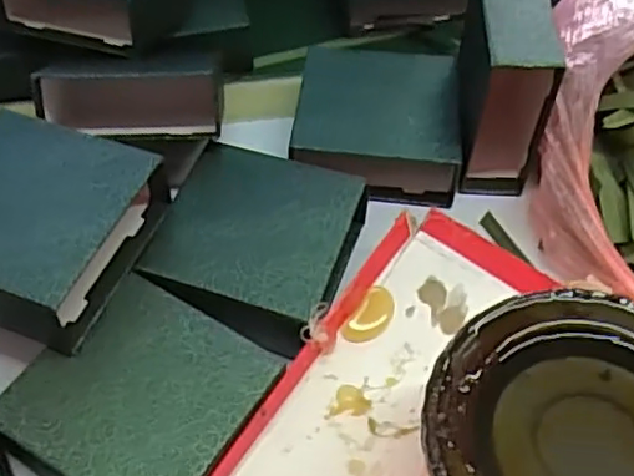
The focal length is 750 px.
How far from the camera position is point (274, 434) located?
0.327 metres

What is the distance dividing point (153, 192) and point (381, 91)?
148 mm

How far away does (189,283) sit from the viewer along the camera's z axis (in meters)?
0.347

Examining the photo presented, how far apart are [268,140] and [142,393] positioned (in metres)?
0.198

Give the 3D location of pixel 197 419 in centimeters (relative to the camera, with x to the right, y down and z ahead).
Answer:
(-4.9, 7.4, 30.5)

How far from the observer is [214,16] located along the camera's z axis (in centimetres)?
48.2

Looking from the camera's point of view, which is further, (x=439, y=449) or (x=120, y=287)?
(x=120, y=287)

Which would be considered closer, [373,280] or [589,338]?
[589,338]

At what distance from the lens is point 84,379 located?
1.039 ft

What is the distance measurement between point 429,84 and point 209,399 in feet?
0.753

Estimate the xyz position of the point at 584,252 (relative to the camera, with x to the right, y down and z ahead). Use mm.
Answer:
(134, 7, 380)

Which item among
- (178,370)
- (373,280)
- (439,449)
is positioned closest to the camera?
(439,449)

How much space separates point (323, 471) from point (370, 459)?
0.071 ft

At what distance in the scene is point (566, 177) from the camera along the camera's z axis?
38.8cm

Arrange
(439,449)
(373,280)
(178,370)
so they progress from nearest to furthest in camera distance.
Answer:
(439,449) → (178,370) → (373,280)

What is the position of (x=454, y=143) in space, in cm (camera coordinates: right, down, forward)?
(7.4, -5.1, 40.7)

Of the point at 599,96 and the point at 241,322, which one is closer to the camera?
the point at 241,322

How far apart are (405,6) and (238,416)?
0.349 metres

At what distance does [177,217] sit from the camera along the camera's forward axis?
372 millimetres

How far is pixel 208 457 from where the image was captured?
0.975 feet

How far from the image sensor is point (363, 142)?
1.340ft

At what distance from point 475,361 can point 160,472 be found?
0.129 meters

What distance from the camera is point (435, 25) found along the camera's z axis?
536 mm
